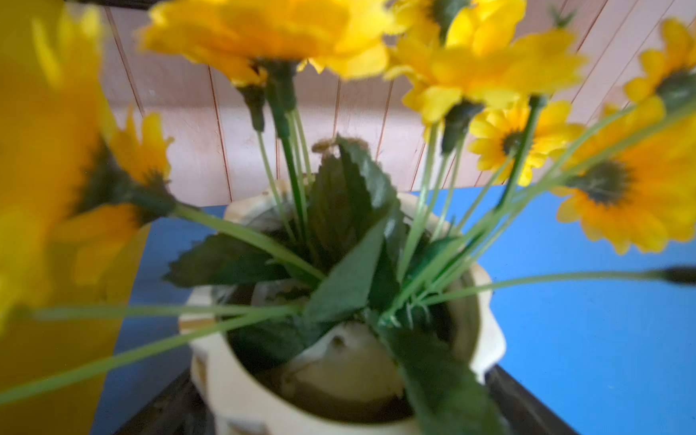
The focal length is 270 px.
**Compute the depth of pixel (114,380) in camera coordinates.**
0.113 m

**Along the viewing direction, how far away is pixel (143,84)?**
0.257 m

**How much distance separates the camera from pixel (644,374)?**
0.154 m

